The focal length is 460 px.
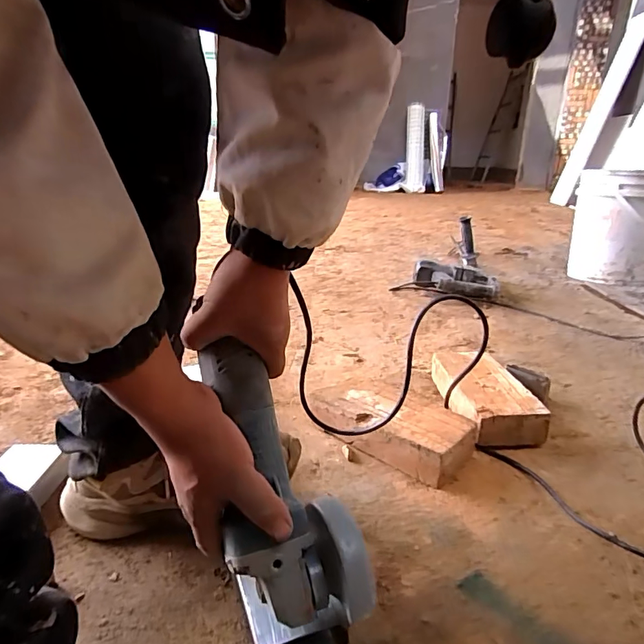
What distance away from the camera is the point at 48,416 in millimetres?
766

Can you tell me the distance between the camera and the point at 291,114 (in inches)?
12.10

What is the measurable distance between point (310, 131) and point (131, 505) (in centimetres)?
43.4

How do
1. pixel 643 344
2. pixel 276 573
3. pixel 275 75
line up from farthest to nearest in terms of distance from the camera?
pixel 643 344, pixel 276 573, pixel 275 75

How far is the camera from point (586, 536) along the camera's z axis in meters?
0.54

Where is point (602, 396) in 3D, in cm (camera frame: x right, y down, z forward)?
(53.5, 14.1, 87.3)

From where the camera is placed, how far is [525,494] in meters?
0.62

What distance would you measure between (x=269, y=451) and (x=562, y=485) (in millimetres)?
475

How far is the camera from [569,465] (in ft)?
2.25

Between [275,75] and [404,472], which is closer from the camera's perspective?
[275,75]

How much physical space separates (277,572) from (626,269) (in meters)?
1.71

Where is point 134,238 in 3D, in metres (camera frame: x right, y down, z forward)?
(-0.119, -0.053, 0.292)

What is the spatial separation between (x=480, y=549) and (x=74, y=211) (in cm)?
52.9

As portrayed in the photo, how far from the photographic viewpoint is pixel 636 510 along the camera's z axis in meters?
0.60

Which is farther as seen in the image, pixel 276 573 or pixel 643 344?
pixel 643 344

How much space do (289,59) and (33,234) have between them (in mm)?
192

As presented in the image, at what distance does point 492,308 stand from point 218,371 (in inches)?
43.62

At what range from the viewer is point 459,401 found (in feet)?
2.45

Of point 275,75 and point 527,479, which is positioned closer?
point 275,75

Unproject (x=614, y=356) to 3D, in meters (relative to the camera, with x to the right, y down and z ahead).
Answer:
(0.700, 0.083, 1.094)

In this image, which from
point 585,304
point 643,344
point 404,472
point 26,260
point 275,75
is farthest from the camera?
point 585,304

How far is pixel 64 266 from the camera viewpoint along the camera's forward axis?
9.96 inches

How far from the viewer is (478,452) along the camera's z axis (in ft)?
2.29
